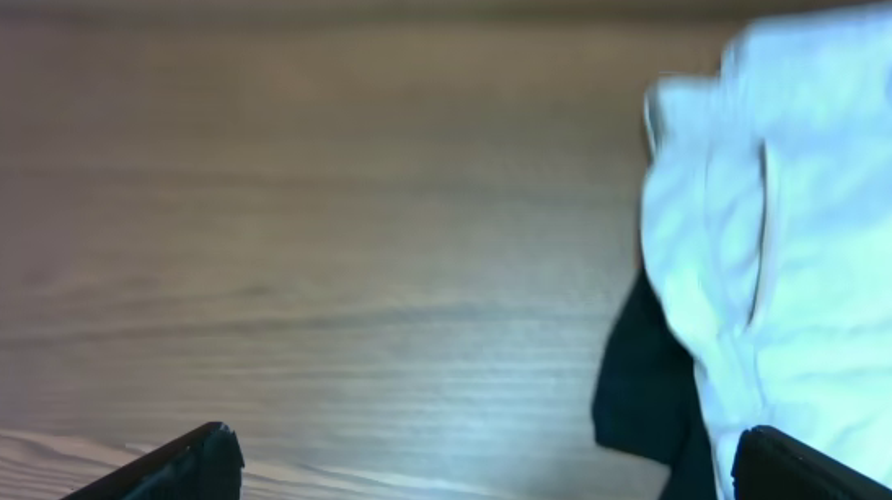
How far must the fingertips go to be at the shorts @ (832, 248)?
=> 11.9in
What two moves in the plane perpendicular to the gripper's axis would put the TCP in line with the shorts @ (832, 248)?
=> 8.0in to the right and 2.0in down
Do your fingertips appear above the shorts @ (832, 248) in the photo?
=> no
